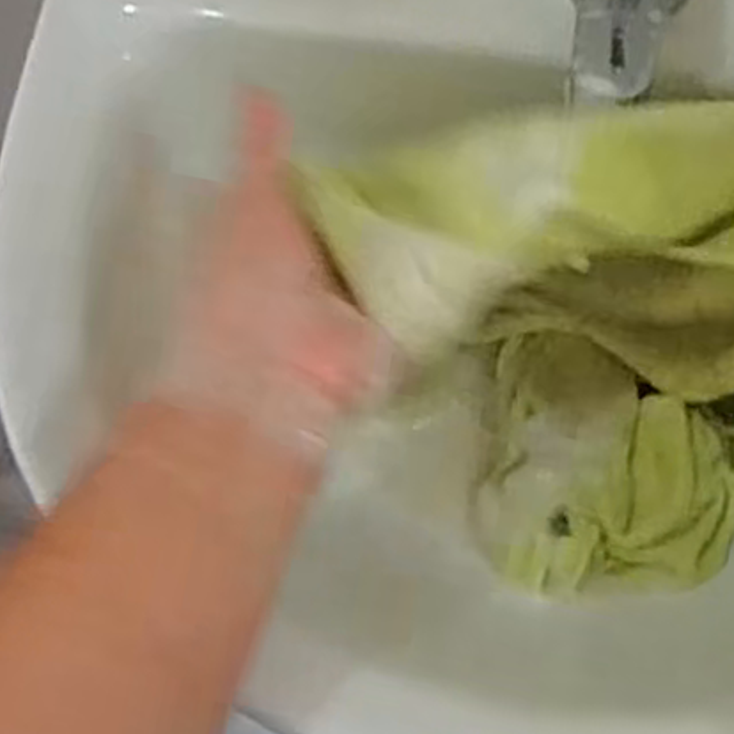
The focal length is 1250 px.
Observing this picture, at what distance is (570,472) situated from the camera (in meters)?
0.520

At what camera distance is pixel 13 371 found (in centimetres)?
48.1

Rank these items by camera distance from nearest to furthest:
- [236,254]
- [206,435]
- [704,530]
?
[206,435] → [236,254] → [704,530]

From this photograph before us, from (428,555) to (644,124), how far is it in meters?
0.214

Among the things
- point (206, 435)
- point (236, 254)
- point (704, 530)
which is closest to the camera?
point (206, 435)

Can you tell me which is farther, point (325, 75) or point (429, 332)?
point (325, 75)

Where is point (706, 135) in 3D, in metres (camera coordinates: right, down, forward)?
(0.110, -0.075, 0.402)

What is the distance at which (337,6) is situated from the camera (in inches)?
20.82

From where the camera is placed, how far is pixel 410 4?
0.524m

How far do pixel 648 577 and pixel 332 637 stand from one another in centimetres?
13.4

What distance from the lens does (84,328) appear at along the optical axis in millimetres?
507

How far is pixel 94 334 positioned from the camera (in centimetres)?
50.8

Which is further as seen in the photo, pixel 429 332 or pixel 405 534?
pixel 405 534

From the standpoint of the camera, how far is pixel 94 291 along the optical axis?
513 millimetres

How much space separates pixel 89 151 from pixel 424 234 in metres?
0.180

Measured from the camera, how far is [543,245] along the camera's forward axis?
1.358 ft

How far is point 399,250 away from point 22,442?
0.163 m

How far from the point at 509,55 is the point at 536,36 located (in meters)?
0.013

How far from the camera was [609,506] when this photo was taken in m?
0.514

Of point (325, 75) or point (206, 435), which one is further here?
point (325, 75)

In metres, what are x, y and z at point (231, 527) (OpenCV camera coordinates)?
(-0.040, 0.047, 0.368)

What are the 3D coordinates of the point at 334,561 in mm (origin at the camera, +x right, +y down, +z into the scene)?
(-14, 82, 526)

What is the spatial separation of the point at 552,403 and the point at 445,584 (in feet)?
0.295
